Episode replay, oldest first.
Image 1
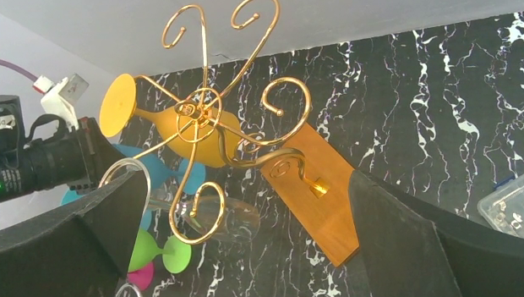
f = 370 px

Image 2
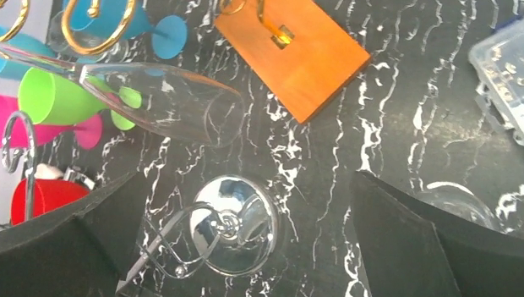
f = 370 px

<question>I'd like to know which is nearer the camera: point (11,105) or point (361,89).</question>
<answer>Point (361,89)</answer>
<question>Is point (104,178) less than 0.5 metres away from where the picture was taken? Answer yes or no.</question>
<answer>No</answer>
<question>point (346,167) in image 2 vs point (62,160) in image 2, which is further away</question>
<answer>Point (62,160) in image 2</answer>
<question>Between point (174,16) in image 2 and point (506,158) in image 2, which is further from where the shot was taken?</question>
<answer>Point (174,16) in image 2</answer>
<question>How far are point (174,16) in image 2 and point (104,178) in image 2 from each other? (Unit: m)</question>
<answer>0.316 metres</answer>
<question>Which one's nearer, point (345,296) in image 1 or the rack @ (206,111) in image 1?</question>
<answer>The rack @ (206,111) in image 1</answer>
